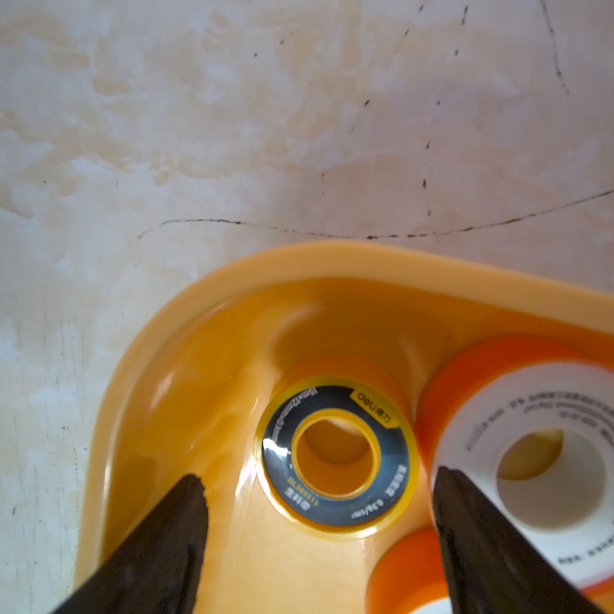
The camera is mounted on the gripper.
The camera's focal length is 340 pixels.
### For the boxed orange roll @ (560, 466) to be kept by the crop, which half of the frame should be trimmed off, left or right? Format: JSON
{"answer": "left"}

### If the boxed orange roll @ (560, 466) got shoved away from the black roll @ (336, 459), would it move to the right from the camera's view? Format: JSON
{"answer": "yes"}

